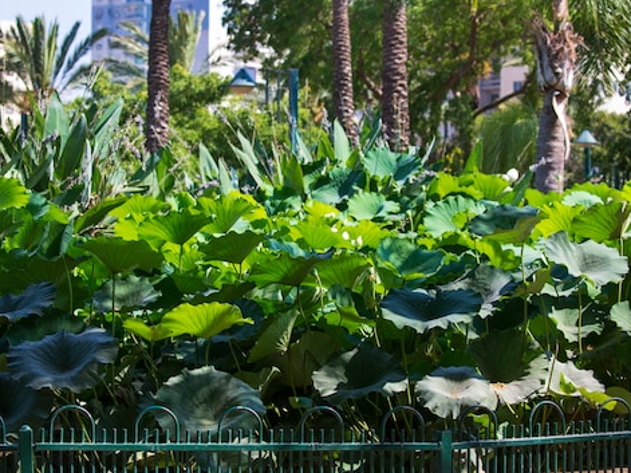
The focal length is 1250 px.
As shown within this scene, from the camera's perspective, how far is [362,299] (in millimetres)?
4990

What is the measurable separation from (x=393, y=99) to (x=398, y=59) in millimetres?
689

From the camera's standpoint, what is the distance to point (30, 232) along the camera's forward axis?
5.29 metres

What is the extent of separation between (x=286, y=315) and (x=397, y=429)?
670 mm

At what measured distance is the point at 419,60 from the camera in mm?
34448

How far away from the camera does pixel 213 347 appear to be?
4966 millimetres

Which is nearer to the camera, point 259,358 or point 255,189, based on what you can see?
point 259,358

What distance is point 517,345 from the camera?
15.2 ft

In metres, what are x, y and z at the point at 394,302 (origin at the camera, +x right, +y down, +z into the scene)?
(0.29, 0.24, 4.58)

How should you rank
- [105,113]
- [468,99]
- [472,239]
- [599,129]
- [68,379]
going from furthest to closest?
[599,129]
[468,99]
[105,113]
[472,239]
[68,379]

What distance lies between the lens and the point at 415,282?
16.5ft

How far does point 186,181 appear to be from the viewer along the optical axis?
9645 mm

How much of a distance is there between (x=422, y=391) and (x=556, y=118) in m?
16.5

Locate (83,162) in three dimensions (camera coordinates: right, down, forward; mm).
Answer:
(-1456, -463, 7836)

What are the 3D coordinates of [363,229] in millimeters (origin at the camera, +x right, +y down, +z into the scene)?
(214, -30, 5548)

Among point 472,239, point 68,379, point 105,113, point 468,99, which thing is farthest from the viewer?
point 468,99

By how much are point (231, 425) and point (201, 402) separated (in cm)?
16

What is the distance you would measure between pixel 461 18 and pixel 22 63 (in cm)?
2013

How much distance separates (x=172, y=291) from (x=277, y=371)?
571mm

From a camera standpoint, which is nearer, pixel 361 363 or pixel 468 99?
pixel 361 363

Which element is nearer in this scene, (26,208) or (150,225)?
(150,225)

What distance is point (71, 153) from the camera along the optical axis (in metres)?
7.62

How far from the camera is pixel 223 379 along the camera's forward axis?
4.44m
